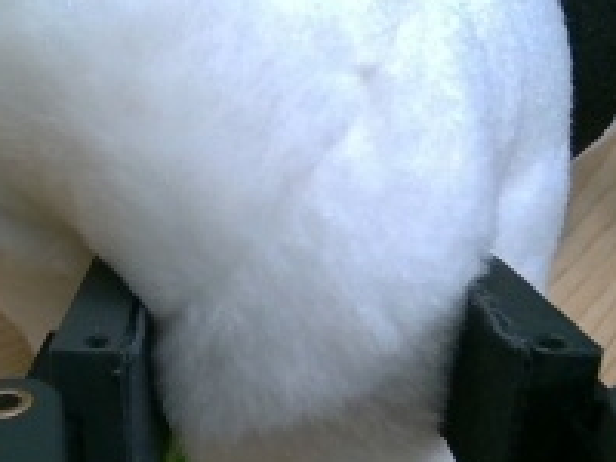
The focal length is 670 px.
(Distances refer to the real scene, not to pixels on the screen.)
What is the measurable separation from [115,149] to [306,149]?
0.02m

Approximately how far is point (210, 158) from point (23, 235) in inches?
1.41

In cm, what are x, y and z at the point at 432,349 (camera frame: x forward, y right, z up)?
(8.4, 1.5, -1.5)

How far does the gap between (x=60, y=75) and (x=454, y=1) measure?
4.7 cm

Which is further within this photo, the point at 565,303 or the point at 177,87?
the point at 565,303

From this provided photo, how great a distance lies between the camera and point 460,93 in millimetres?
82

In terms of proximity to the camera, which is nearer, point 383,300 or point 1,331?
point 383,300

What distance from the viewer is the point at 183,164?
7.5 centimetres

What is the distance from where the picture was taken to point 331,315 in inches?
3.09

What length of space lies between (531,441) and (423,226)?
2.6 cm

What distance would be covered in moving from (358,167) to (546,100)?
0.04 metres

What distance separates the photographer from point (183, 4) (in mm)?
73

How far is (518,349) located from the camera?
74 mm

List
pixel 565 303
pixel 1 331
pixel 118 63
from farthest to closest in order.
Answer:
pixel 565 303 > pixel 1 331 > pixel 118 63

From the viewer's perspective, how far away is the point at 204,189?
7.5 centimetres

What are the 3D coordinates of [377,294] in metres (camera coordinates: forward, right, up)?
(0.079, 0.008, -0.007)

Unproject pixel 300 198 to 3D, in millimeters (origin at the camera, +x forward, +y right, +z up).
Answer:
(77, -1, 4)

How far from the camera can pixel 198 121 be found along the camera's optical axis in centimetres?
7.4

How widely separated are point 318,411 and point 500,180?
0.04m

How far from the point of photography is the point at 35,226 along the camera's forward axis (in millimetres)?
91

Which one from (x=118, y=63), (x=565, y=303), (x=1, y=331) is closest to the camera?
(x=118, y=63)

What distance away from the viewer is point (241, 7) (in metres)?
0.07
